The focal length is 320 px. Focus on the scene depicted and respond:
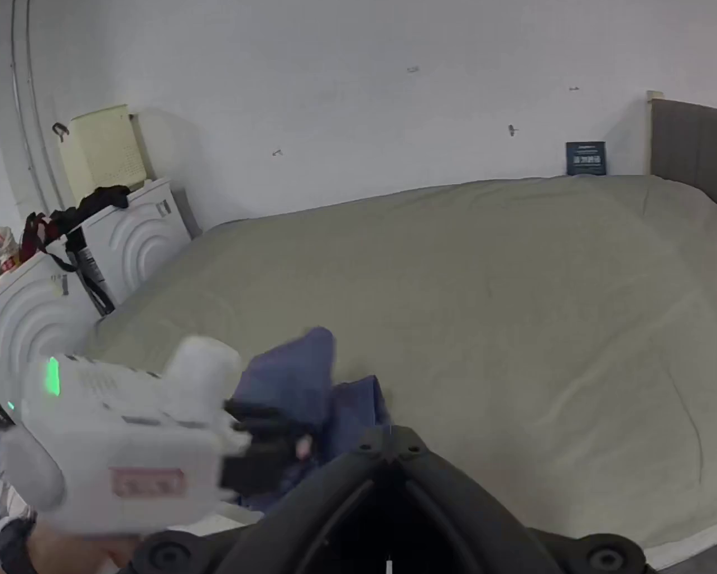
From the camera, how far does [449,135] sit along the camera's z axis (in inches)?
43.79

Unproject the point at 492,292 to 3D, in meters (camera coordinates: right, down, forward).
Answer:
(0.230, 0.009, 0.511)

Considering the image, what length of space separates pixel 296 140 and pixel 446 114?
2.088 feet

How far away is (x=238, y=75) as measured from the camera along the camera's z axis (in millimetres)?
1161

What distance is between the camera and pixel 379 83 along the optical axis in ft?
3.503

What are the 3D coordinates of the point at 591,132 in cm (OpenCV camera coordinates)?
(90.0, -62.5, 92.2)

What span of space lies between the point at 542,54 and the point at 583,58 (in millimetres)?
170

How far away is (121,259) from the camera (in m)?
1.125

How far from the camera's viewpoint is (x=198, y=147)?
139.6 cm

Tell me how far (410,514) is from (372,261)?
0.657 m

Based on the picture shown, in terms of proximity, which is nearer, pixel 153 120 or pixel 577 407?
pixel 577 407

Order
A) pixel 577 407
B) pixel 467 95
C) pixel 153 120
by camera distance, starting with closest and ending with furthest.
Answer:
1. pixel 577 407
2. pixel 467 95
3. pixel 153 120

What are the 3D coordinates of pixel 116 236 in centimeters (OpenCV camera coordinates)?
(-103.6, -21.4, 109.7)

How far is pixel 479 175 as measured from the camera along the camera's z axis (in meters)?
1.162

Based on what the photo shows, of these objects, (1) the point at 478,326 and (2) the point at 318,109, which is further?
(2) the point at 318,109

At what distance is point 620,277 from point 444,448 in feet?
1.437

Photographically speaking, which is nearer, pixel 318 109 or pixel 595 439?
pixel 595 439

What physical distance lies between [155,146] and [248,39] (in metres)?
0.801

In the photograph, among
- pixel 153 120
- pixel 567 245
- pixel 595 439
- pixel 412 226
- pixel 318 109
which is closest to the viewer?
pixel 595 439

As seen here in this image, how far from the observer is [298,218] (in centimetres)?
120.8

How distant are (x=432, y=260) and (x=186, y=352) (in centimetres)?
55.6

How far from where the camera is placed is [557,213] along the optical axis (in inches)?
27.65

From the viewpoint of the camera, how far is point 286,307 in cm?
63.9
